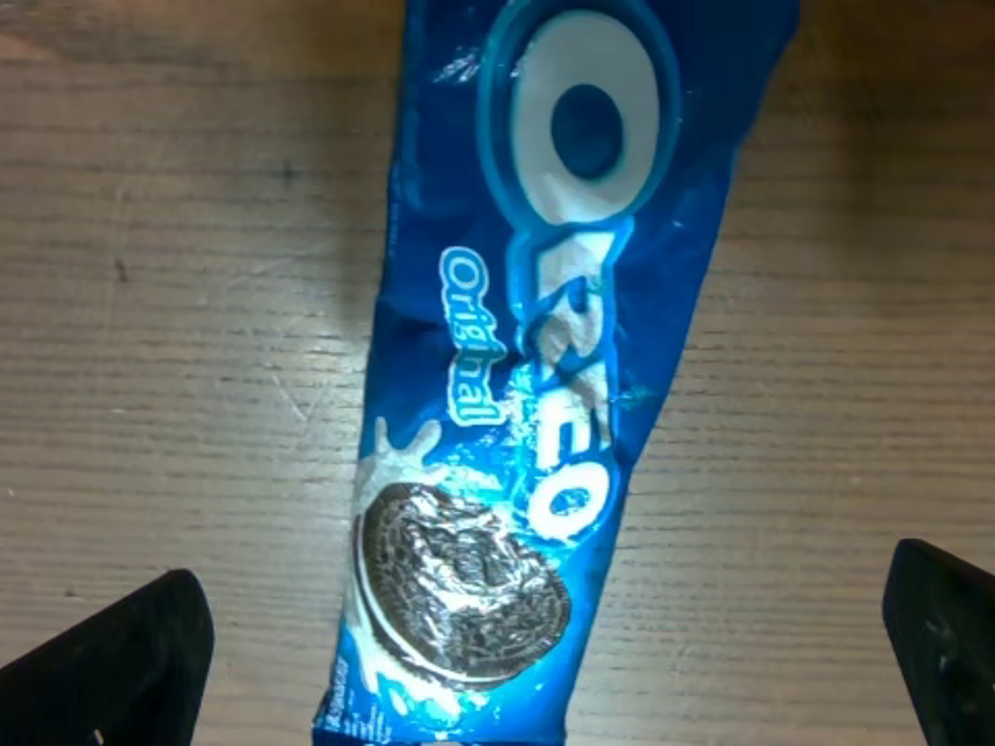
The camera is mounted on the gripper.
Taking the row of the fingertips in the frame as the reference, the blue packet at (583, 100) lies above it.
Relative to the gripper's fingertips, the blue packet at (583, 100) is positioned 1 centimeter right, 7 centimeters up and 2 centimeters forward.
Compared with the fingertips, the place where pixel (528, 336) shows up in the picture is higher.
